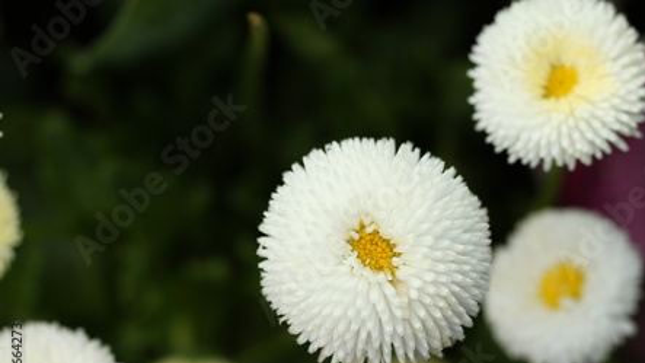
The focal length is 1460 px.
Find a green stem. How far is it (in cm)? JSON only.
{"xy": [254, 80], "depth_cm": 32.5}
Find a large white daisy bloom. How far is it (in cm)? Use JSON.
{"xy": [374, 252], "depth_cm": 25.1}
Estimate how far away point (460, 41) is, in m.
0.385
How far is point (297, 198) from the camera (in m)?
0.253
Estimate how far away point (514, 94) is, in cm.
27.1
